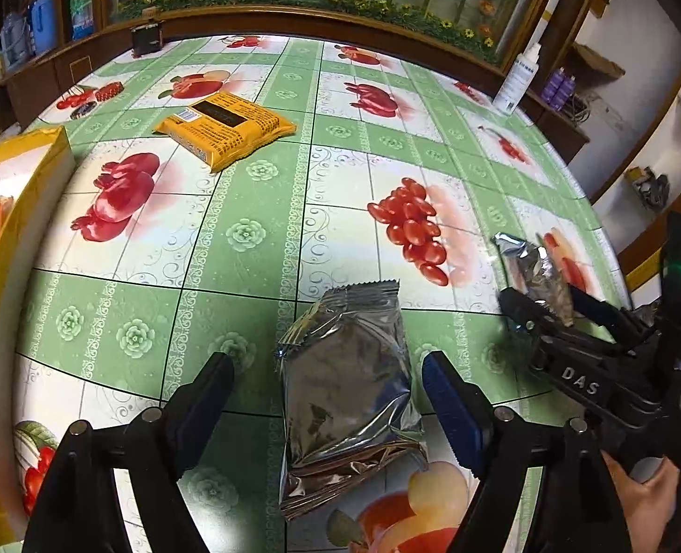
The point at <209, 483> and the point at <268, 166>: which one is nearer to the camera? Should be the point at <209, 483>.
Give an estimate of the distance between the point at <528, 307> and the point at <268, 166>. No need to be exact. Around 20 cm, point to point.
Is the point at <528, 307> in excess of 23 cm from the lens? No
